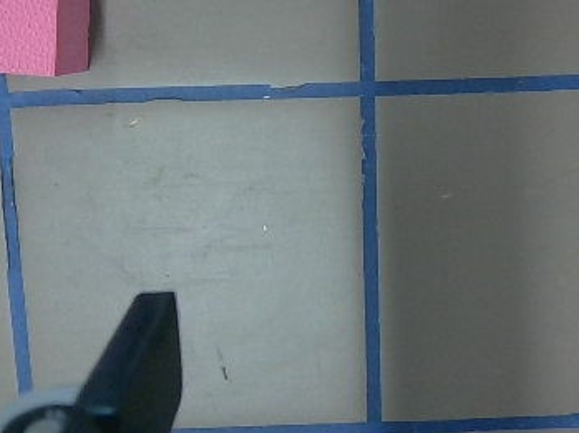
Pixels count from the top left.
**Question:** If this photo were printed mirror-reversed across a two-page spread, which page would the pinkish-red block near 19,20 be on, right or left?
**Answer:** right

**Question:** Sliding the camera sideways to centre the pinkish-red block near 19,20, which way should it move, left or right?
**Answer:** left

